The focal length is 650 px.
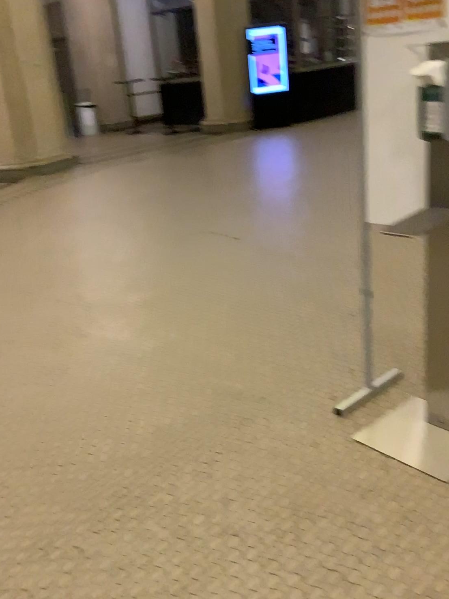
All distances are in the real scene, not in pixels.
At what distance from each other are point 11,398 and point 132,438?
0.75 meters

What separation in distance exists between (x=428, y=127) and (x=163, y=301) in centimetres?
225

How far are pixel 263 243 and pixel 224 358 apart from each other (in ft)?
6.12

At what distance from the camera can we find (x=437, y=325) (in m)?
2.20

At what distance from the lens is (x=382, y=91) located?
2.18 metres

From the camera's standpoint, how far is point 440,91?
198 centimetres

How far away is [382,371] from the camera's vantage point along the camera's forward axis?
2867 mm

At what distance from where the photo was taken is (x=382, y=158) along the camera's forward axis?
2.26m

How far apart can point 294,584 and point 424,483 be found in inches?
23.7

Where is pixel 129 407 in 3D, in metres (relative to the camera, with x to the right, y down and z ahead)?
(-0.41, 0.47, 2.80)

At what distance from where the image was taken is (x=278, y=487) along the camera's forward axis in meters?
2.18

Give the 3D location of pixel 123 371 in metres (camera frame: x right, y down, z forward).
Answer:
(-0.49, 0.35, 3.12)

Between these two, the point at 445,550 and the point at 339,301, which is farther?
the point at 339,301

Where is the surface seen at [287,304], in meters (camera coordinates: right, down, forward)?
(0.36, 0.03, 3.71)

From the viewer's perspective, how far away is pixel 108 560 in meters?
1.93

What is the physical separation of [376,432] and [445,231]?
0.79 m

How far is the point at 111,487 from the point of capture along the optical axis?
2273 mm

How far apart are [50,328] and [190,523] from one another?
6.50 ft

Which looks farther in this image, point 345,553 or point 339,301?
point 339,301

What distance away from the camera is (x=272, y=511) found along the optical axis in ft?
6.79
